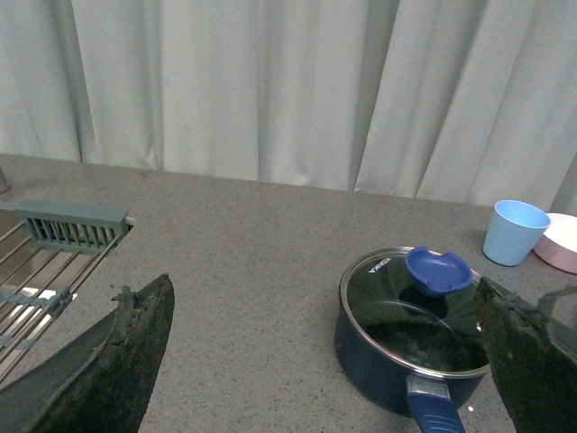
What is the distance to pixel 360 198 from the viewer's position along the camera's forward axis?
2.335ft

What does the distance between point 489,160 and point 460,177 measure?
0.200 feet

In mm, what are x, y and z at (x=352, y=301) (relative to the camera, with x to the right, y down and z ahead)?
(66, 82, 372)

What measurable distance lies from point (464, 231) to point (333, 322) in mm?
340

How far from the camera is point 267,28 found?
0.597 m

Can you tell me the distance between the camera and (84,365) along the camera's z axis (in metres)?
0.065

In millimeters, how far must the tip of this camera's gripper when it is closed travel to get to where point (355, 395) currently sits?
317

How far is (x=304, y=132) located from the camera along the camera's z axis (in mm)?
684

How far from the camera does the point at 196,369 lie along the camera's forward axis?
382 millimetres

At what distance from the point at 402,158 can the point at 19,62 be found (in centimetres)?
73.7

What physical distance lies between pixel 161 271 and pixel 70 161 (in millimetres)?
449

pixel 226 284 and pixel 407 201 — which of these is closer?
pixel 226 284

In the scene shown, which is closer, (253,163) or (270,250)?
(270,250)

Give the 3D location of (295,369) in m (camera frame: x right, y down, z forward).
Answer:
(0.008, 0.160, 0.390)

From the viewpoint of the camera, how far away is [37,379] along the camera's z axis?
0.062m

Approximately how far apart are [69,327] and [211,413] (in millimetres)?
210

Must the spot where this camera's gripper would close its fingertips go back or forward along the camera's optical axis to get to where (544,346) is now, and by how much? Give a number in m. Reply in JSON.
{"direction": "back", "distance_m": 0.028}

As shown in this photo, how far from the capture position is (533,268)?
22.27 inches

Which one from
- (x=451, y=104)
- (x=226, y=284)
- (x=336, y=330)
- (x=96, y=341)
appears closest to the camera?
(x=96, y=341)

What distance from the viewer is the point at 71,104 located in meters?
0.726

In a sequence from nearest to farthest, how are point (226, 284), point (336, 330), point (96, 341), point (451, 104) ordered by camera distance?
point (96, 341) < point (336, 330) < point (226, 284) < point (451, 104)

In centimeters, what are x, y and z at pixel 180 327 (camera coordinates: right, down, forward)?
(-12.7, 12.4, 42.6)

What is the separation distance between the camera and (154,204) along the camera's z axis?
0.652 metres

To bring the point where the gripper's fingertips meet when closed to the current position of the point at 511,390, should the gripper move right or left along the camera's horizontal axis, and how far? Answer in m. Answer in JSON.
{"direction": "right", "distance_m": 0.043}

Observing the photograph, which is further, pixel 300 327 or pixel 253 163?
pixel 253 163

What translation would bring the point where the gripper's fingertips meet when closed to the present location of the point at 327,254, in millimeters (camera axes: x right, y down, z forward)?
(52, 32, 458)

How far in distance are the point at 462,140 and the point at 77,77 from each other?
0.733 m
